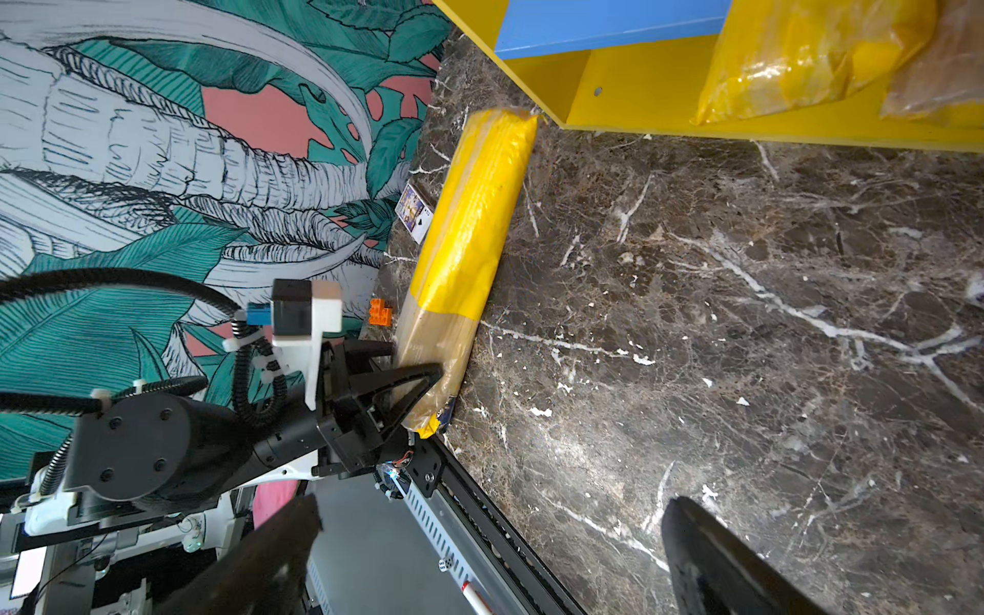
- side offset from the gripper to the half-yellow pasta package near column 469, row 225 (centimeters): 1.6 left
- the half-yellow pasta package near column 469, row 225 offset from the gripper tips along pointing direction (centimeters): 20.3
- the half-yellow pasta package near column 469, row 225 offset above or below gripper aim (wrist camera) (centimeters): 2.8 up
